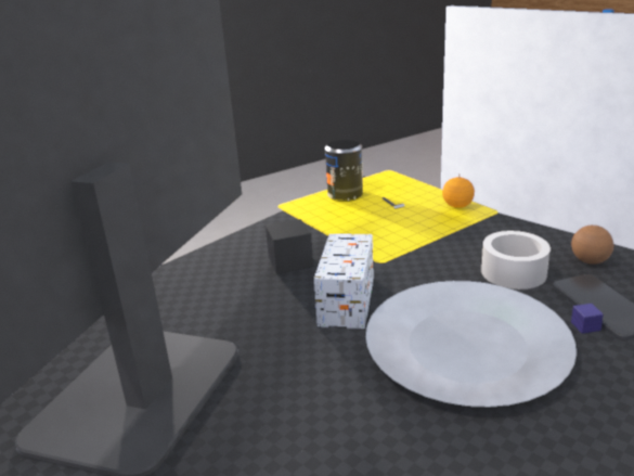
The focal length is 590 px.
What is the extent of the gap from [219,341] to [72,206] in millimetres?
286

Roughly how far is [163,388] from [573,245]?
0.64 meters

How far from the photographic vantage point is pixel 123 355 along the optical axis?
65.0 centimetres

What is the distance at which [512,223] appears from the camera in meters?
1.06

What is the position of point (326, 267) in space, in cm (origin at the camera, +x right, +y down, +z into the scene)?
(1.4, 4.0, 80.2)

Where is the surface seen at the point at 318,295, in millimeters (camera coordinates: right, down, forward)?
(2, 76, 790)

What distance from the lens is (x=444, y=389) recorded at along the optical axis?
0.67 m

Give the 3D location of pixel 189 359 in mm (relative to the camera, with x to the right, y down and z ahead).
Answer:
(-158, 151, 753)

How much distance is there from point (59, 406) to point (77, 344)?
134 millimetres

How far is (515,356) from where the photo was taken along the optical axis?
2.366ft

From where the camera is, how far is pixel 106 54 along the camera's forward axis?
0.59 m

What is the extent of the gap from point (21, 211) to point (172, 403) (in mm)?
280

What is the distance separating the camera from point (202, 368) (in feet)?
2.42

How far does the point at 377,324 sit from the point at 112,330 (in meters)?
0.33

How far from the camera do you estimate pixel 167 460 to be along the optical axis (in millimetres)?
623

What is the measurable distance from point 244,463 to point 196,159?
37.7cm

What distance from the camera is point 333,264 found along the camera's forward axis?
809mm

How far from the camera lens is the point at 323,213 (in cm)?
115.1
